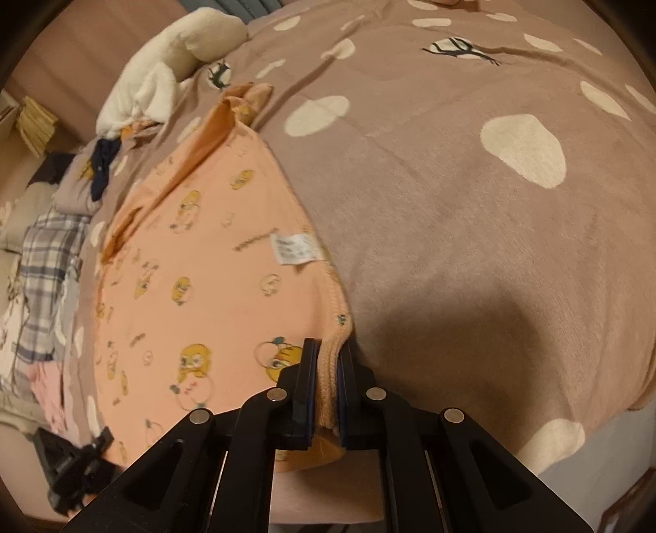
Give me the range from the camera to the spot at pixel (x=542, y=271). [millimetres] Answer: I'd estimate 84 millimetres.
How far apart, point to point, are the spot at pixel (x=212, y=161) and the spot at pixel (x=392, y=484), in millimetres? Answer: ~293 millimetres
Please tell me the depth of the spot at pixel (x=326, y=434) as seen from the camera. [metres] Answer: I'd estimate 0.093 metres.
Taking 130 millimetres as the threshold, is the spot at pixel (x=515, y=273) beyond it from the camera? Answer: Nope.
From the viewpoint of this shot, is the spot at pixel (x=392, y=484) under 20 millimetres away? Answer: Nope.
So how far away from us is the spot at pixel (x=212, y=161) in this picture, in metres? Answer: Its depth is about 0.231 metres.
